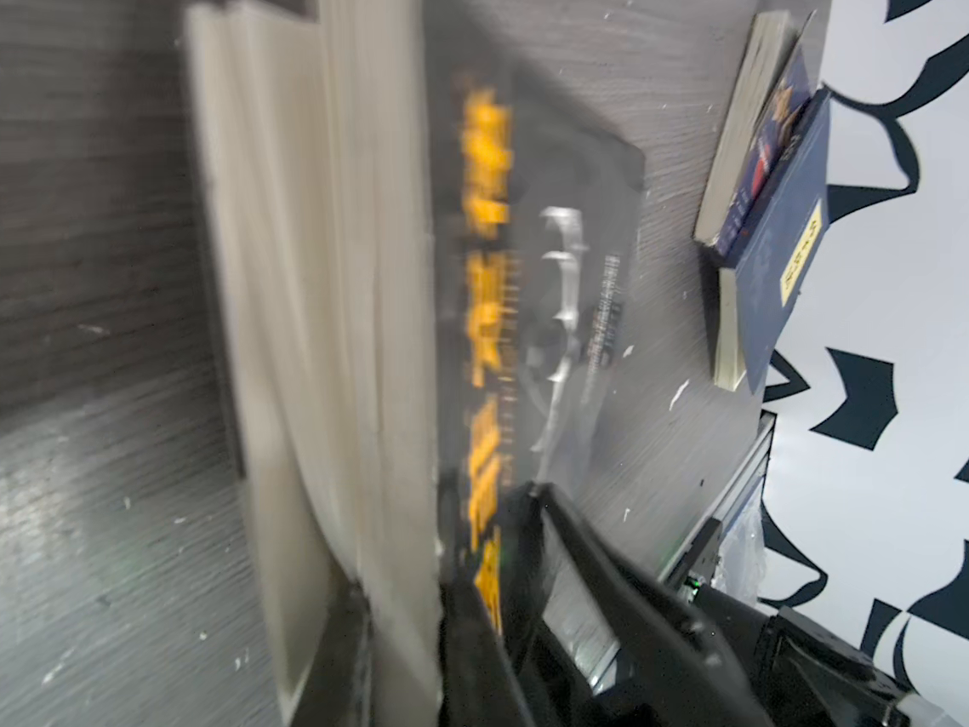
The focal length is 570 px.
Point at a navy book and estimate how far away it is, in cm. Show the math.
Location: (765, 270)
Opposite edges: (718, 384), (829, 110)
Apparent span = sqrt((829 - 718)**2 + (384 - 110)**2) = 296 px
Physical span ~ 21.2 cm
Distance from the camera = focal length * physical span / apparent span = 570 * 21.2 / 296 = 40.8 cm
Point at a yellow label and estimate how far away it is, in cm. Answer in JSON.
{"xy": [816, 220], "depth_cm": 47.6}
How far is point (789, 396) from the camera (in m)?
0.67
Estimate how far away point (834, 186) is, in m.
0.60
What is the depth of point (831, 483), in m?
0.66
